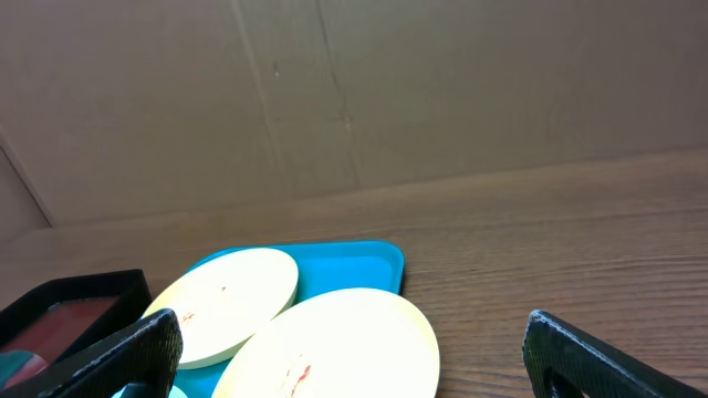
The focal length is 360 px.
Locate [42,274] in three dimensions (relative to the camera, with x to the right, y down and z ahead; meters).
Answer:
(-0.568, 0.142, 0.654)

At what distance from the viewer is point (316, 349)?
1.078 feet

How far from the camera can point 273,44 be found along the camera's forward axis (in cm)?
58.7

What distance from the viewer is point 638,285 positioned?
31.5 centimetres

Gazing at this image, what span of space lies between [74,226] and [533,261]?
0.994m

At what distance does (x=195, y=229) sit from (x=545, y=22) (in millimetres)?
666

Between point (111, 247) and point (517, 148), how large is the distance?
76.7 cm

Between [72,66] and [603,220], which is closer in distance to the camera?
[603,220]

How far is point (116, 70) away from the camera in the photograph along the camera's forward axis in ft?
2.188

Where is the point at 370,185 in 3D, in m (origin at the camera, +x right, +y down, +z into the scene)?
(0.035, -0.023, 0.656)

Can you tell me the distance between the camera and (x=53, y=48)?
67.5 cm

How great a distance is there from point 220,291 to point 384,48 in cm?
42.3

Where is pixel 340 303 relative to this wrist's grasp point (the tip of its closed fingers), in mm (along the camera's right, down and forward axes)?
(-10, 71, 262)

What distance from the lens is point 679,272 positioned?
319mm

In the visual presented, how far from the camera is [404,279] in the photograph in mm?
401

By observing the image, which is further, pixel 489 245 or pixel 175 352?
pixel 489 245

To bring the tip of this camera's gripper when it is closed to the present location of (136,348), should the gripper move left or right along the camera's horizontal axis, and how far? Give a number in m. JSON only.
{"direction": "left", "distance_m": 0.046}

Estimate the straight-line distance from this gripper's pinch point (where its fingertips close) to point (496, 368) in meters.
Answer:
0.236

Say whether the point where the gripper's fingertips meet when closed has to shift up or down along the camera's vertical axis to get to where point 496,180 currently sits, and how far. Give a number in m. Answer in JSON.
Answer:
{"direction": "up", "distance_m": 0.061}

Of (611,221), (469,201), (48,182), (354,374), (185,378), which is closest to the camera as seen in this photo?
(354,374)

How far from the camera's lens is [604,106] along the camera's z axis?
1.701 ft

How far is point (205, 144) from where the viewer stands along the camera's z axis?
0.694m

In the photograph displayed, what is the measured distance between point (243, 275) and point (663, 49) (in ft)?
2.072

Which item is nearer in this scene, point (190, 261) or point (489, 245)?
point (489, 245)

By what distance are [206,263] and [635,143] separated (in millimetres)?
648

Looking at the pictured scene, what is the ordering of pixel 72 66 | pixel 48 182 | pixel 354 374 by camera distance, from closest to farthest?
pixel 354 374, pixel 72 66, pixel 48 182

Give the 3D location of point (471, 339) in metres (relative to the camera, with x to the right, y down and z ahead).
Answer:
(0.104, 0.122, 0.307)
